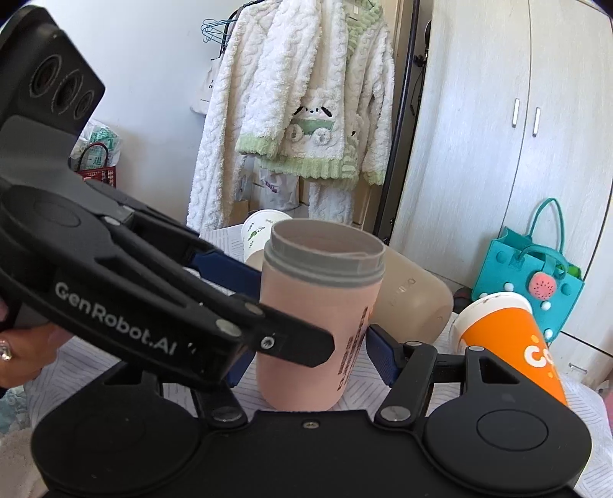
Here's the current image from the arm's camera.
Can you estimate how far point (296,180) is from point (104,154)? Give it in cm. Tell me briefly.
I get 86.3 centimeters.
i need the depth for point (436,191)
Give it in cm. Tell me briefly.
It's about 83.5 centimeters away.
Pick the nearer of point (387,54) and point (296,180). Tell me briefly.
Closer: point (387,54)
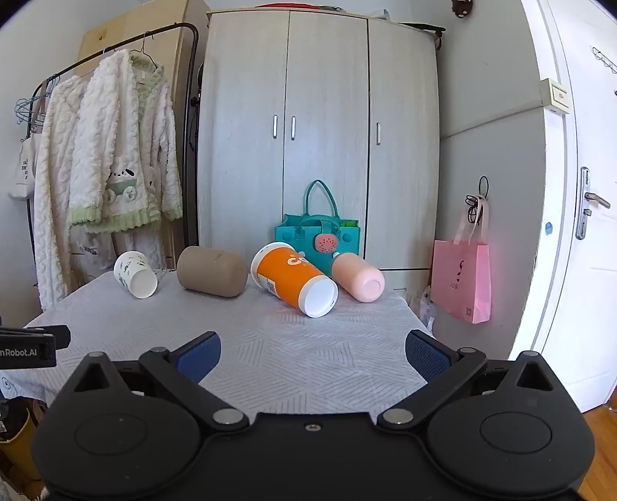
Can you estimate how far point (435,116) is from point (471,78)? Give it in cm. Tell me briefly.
I get 28.8 centimeters.
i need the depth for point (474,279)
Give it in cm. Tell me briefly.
It's about 82.4 centimeters away.
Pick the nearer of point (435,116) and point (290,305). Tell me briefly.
Closer: point (290,305)
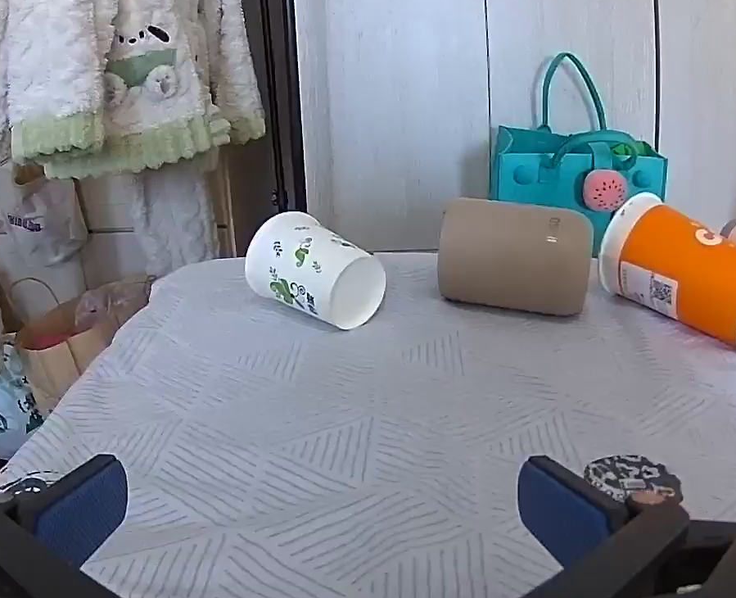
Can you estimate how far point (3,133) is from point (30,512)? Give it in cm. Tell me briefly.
I get 92.1 centimeters.
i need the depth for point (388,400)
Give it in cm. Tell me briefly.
It's about 32.7 centimeters away.
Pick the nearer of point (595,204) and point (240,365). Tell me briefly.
Closer: point (240,365)
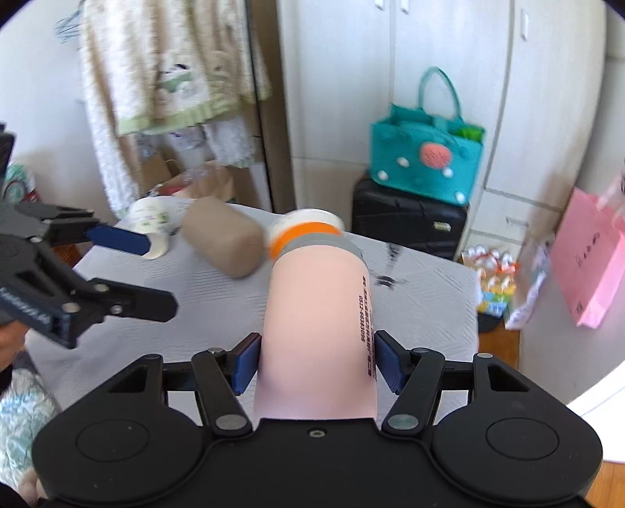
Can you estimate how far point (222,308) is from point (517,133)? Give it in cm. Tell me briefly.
I get 94.6 centimeters.
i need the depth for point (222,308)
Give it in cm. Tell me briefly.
It's about 32.5 centimeters away.
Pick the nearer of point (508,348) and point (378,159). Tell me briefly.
Closer: point (378,159)
